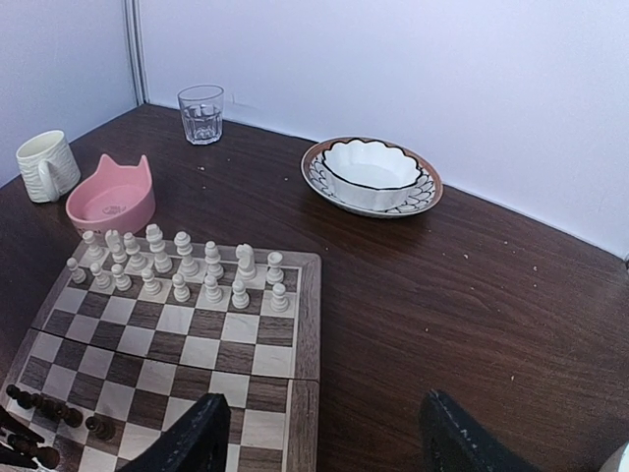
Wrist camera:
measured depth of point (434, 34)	0.426 m.
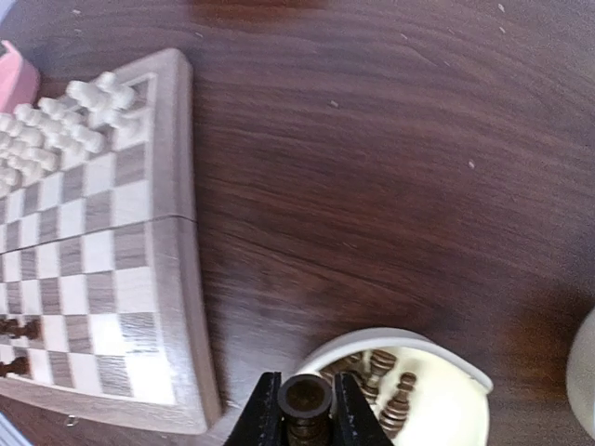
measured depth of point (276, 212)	0.207 m.
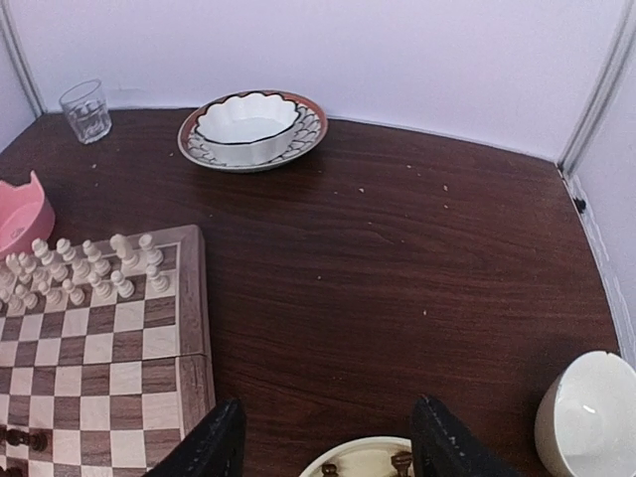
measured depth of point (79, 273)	0.277 m.
